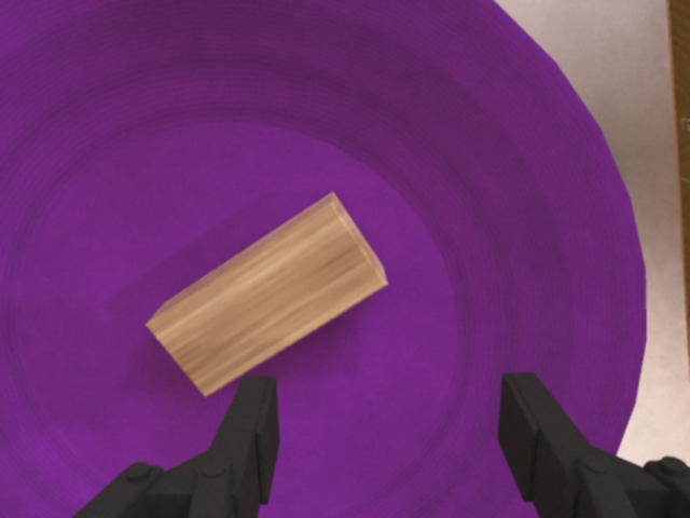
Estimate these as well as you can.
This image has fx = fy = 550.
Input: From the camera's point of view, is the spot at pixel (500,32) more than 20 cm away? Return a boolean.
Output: False
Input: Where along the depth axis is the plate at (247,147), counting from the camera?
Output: Roughly 17.4 cm
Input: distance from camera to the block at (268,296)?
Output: Roughly 16.6 cm
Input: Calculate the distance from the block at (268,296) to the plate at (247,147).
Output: Roughly 4.8 cm
